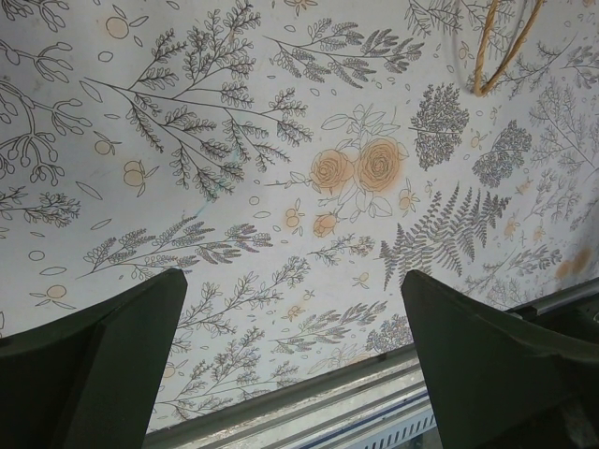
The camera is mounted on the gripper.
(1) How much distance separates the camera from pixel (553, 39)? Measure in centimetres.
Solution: about 29.6 centimetres
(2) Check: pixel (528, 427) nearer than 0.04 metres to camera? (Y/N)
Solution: N
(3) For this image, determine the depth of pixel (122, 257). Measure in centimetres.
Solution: about 20.0 centimetres
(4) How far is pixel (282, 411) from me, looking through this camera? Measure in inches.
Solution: about 12.1 inches
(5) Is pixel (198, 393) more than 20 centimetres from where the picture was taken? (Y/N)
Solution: Y
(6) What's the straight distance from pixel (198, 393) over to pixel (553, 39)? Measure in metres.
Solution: about 0.395 metres
